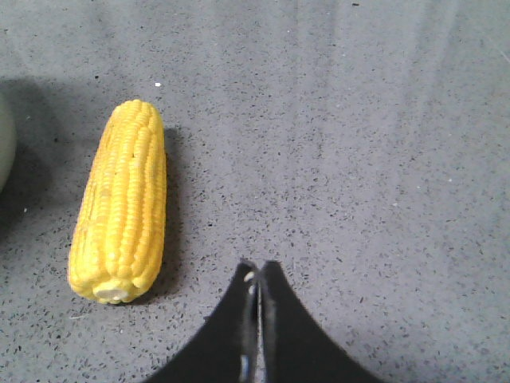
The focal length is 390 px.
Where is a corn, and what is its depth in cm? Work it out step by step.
Location: (121, 201)
Endpoints: (83, 193), (166, 211)
Apparent span = √((166 − 83)² + (211 − 193)²) = 85 px
Actual span ≈ 5.1 cm
Depth = focal length × actual span / apparent span = 390 × 5.1 / 85 = 23.4 cm
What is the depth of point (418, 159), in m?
0.312
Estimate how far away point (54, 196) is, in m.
0.297
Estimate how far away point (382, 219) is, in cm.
27.3
